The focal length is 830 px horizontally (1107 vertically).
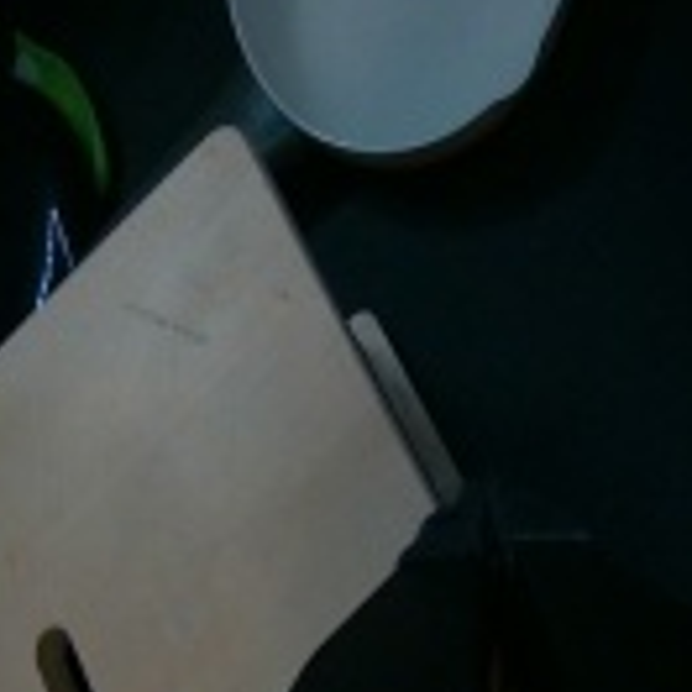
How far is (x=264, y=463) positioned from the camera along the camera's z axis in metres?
0.161

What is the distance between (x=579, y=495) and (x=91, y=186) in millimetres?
202

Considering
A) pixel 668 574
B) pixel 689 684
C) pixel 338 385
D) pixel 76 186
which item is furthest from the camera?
pixel 76 186

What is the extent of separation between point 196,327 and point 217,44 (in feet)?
0.595

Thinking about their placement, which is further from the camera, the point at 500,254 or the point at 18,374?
the point at 500,254

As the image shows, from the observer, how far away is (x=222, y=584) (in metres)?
0.160

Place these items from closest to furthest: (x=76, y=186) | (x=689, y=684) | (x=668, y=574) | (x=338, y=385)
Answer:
(x=689, y=684)
(x=338, y=385)
(x=668, y=574)
(x=76, y=186)

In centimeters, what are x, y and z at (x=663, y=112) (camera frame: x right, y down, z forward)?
(10.5, -5.8, 26.8)

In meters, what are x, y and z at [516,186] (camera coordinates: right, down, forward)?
(0.058, -0.041, 0.280)

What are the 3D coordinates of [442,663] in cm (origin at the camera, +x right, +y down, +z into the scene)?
(1.1, 2.6, 8.8)

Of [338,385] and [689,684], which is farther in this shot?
[338,385]

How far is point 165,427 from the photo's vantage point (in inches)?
6.69

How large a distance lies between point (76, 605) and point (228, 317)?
53 mm

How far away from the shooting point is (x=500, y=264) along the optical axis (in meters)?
0.277

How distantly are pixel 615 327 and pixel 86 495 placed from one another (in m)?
0.167

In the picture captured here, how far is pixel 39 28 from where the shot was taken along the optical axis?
36.2cm

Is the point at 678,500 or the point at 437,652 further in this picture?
the point at 678,500

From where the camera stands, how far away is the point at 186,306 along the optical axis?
0.174 metres

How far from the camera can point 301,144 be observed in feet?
0.994

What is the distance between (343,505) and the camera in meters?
0.155

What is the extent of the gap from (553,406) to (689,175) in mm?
72

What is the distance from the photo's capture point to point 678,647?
8.4 cm

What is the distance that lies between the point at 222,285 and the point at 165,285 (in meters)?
0.013
